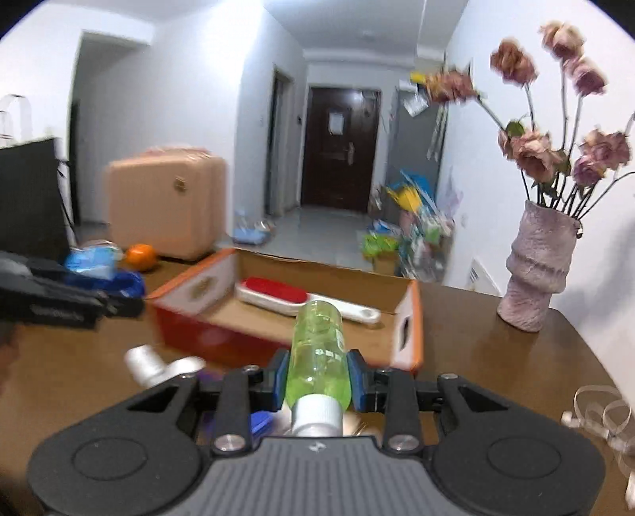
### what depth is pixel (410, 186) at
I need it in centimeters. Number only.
255.4

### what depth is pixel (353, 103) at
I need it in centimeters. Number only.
404.6

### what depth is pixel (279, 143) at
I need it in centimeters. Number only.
378.1

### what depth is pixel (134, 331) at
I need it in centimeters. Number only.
38.2

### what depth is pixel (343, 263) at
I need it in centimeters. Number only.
280.4

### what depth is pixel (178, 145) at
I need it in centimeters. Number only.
263.7

